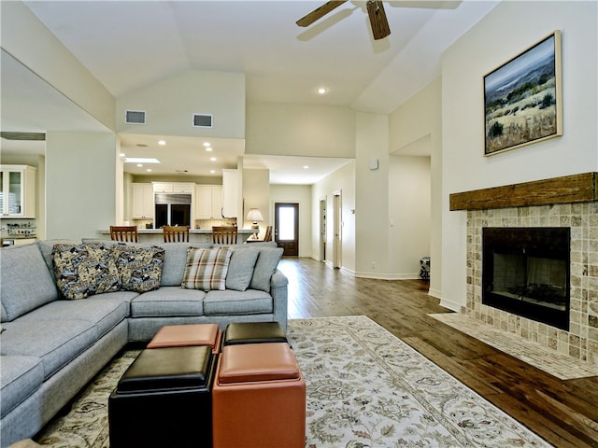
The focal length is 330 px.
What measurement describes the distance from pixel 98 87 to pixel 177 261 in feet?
10.2

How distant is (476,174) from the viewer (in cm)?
380

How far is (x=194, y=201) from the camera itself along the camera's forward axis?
9.23 meters

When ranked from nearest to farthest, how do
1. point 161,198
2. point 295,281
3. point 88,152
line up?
point 88,152 < point 295,281 < point 161,198

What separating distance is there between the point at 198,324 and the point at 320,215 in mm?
8256

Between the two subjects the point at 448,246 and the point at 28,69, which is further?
the point at 448,246

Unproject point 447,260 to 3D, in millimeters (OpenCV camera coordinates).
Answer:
(1985, 495, 4371)

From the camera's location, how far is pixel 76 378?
6.14ft

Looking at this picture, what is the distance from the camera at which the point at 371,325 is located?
3523 millimetres

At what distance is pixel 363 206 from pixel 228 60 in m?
3.78

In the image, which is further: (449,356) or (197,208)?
(197,208)

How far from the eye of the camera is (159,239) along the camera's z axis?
5266mm

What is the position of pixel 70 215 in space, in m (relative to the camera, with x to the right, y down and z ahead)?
(-3.60, -0.14, 5.14)

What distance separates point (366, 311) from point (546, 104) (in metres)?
2.84

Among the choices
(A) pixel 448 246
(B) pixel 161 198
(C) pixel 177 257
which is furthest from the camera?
(B) pixel 161 198

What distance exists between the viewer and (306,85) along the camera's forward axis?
596 cm

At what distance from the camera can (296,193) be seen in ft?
38.0

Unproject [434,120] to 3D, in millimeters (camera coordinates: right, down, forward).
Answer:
(2144, -1628, 5145)

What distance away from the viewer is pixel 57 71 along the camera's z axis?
11.7ft

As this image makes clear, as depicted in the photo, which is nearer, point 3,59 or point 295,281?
point 3,59

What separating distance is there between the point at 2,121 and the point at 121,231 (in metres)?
2.40

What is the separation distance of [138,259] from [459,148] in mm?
3874

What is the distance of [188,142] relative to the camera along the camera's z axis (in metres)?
5.71
